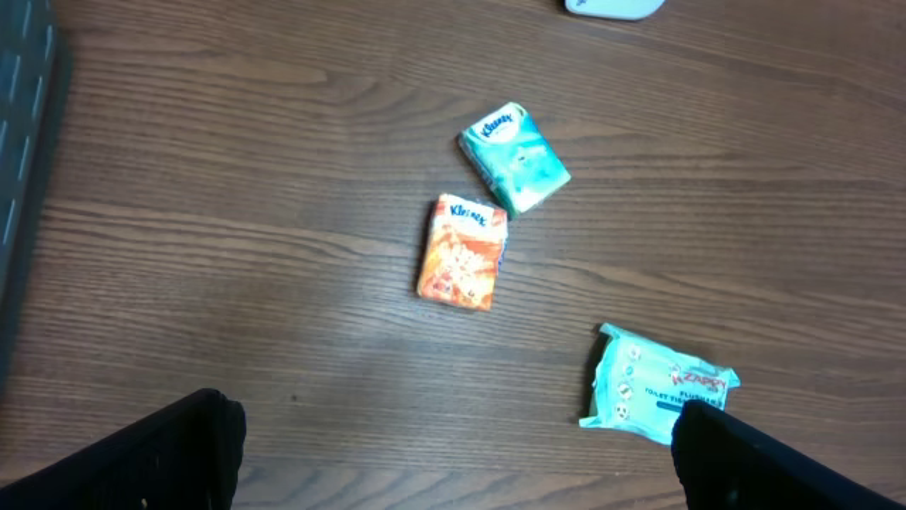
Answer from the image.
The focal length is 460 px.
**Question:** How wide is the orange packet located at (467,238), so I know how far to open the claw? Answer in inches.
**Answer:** Around 2.1 inches across.

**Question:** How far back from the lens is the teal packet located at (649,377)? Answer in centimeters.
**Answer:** Roughly 34.4 centimeters.

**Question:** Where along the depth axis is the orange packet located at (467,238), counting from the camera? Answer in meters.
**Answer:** Looks like 0.318 meters.

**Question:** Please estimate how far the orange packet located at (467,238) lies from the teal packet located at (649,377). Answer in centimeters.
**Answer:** It comes to 17.3 centimeters.

